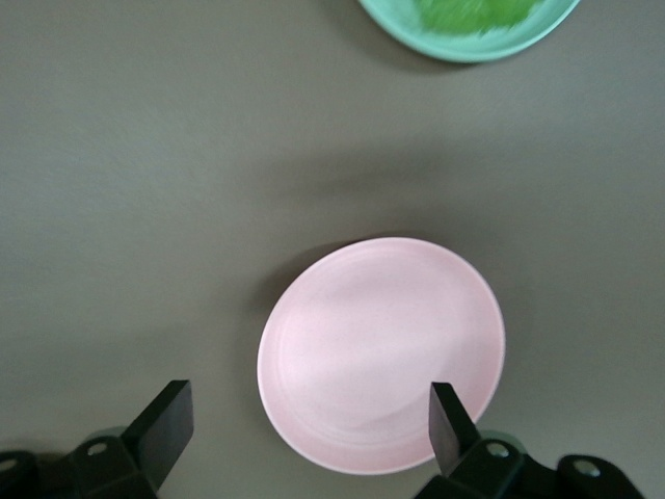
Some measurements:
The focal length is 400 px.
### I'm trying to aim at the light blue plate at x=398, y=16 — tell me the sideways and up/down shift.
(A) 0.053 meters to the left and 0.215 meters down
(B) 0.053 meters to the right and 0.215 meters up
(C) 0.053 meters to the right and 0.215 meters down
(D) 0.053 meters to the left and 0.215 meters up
B

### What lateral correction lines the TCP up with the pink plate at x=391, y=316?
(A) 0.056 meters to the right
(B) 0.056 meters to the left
A

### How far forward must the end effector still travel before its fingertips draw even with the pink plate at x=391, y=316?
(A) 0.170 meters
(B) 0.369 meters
A

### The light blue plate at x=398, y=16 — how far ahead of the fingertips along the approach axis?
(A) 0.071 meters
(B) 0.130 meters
B

